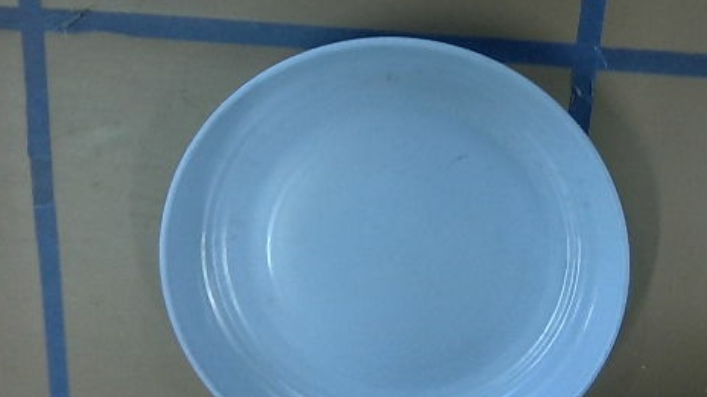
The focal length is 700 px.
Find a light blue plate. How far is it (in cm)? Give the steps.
Location: (396, 235)
Edges: (161, 257), (627, 257)
Size in pixels = 627 - 161 = 466 px
Real size ~ 19.9 cm
Depth = focal length * real size / size in pixels = 700 * 19.9 / 466 = 29.9 cm
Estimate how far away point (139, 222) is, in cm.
32.5
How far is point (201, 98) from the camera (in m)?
0.307
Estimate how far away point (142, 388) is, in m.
0.348
